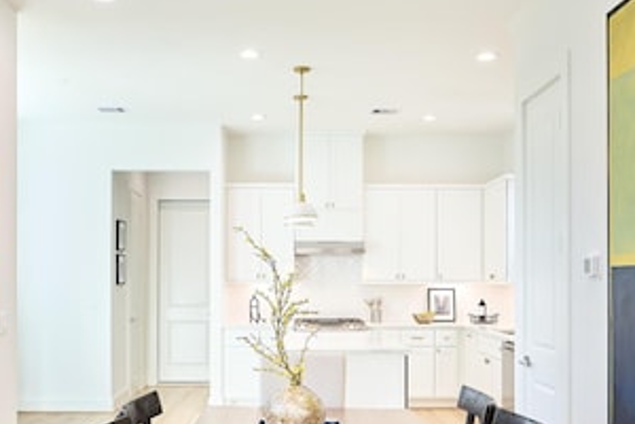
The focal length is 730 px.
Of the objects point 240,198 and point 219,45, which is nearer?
point 219,45

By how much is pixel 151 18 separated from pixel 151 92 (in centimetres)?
184

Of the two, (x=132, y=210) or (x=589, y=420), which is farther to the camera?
(x=132, y=210)

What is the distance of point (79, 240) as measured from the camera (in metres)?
7.41

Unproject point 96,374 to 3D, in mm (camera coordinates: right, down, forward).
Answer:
(-2245, 1646, 7298)

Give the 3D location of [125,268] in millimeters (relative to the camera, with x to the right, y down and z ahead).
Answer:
(-2142, 639, 8175)

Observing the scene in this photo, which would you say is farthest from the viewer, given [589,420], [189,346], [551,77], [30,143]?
[189,346]

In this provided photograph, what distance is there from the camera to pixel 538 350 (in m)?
3.86

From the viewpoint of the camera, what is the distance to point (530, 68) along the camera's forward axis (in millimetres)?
4177

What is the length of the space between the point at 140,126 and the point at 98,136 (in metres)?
0.44

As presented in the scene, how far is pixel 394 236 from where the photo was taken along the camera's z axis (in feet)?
26.0

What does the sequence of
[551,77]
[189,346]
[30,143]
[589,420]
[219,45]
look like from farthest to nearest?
[189,346] → [30,143] → [219,45] → [551,77] → [589,420]

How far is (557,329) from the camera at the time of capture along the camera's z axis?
358 centimetres

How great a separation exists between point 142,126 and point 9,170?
336 centimetres

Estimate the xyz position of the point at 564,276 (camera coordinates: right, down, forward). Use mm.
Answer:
(1192, 317, 3534)

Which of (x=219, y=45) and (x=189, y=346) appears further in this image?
(x=189, y=346)

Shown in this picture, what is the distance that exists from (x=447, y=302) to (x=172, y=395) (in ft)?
10.9

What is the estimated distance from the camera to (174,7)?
4393 mm

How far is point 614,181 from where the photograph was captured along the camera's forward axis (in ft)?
9.72

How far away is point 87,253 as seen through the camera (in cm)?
739

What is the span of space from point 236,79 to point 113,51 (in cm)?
104

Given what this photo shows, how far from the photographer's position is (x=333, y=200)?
7835mm

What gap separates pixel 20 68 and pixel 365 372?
3500 mm
